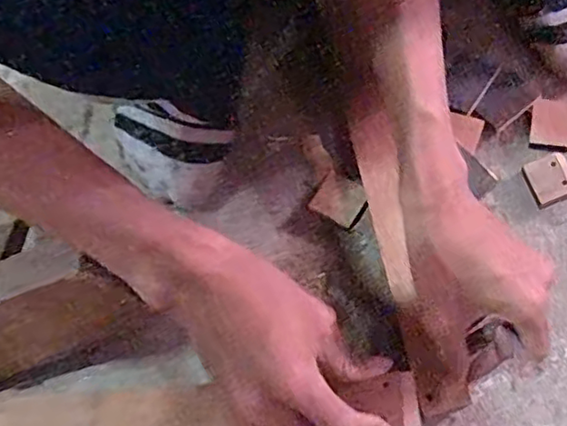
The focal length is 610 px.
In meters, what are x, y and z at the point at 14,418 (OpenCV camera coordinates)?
(-0.168, 0.136, 0.473)

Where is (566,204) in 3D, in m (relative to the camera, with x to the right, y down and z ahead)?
(0.218, -0.007, 0.433)

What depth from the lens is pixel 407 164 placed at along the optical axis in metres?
0.352

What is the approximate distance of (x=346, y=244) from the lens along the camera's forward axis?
477 mm

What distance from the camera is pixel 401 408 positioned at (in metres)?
0.384

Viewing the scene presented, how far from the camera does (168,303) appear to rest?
0.378m

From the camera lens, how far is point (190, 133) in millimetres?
516

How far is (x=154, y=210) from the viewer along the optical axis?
1.257ft

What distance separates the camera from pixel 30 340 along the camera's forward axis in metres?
0.459

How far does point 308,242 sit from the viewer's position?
0.490 metres

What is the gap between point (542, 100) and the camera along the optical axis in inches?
17.96
